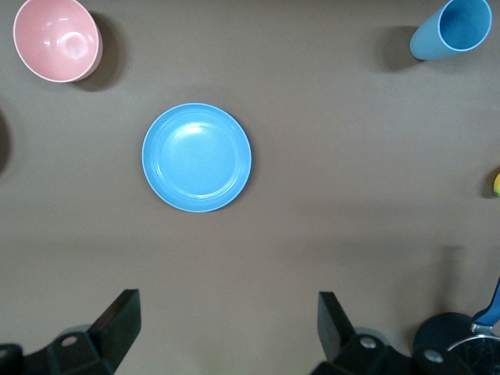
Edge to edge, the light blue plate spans 20.2 cm.
